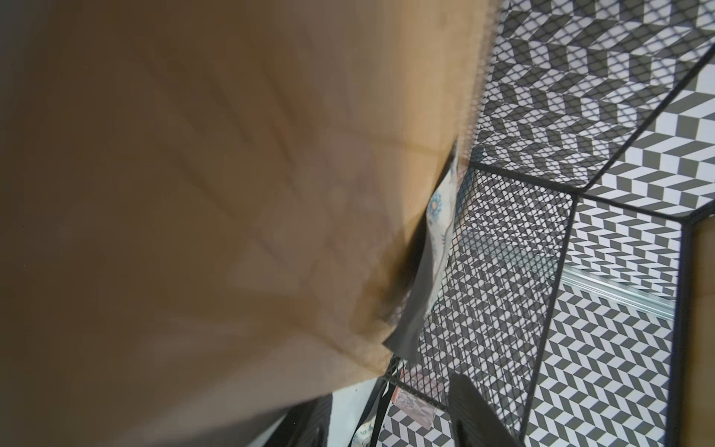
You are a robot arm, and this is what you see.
Figure out whether point x=580, y=229 or point x=628, y=371 is nearer the camera. point x=580, y=229
Quick one: depth of point x=636, y=248? 18.1 inches
In the actual world, point x=636, y=248 is how far from point x=621, y=349? 10.5 inches
which one is more distant point x=615, y=368 or point x=573, y=25 point x=615, y=368
